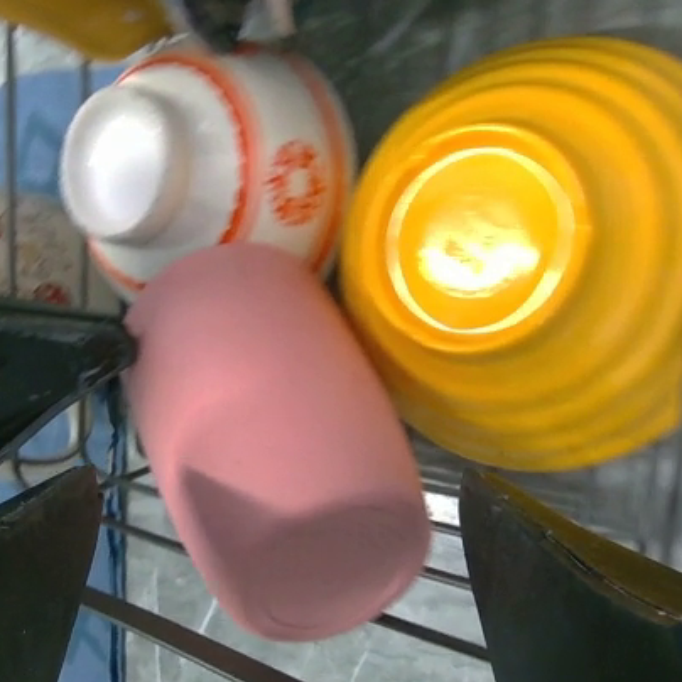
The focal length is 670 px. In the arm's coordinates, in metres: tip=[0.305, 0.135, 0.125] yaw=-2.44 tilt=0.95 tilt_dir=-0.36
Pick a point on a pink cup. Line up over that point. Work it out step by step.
Pink cup: pixel (277, 448)
Spot straight below the gripper: (282, 482)
Gap right in the picture ≈ -0.004 m
Gap up in the picture ≈ 0.007 m
Picture right, in the arm's axes = (cos(yaw), sin(yaw)) = (cos(-2.44), sin(-2.44)) = (-0.764, -0.645)
Picture up, in the arm's axes = (-sin(yaw), cos(yaw)) = (0.645, -0.764)
Move = gap right × picture right + gap up × picture up = -0.004 × (-0.764, -0.645) + 0.007 × (0.645, -0.764) = (0.008, -0.003) m
Goal = tip + move = (0.305, 0.135) + (0.008, -0.003) = (0.313, 0.132) m
Distance to move = √(0.008² + (-0.003)²) = 0.009 m
Lined up before moving (within 0.02 m)? 0.009 < 0.02, so yes
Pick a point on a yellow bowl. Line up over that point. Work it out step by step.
Yellow bowl: pixel (525, 245)
Spot straight below the gripper: (282, 482)
Gap right in the picture ≈ 0.041 m
Gap up in the picture ≈ 0.055 m
Picture right, in the arm's axes = (cos(yaw), sin(yaw)) = (cos(-2.44), sin(-2.44)) = (-0.764, -0.645)
Picture up, in the arm's axes = (-sin(yaw), cos(yaw)) = (0.645, -0.764)
Move = gap right × picture right + gap up × picture up = 0.041 × (-0.764, -0.645) + 0.055 × (0.645, -0.764) = (0.004, -0.068) m
Goal = tip + move = (0.305, 0.135) + (0.004, -0.068) = (0.309, 0.067) m
Distance to move = √(0.004² + (-0.068)²) = 0.068 m
Lined up before moving (within 0.02 m)? 0.068 ≥ 0.02, so no
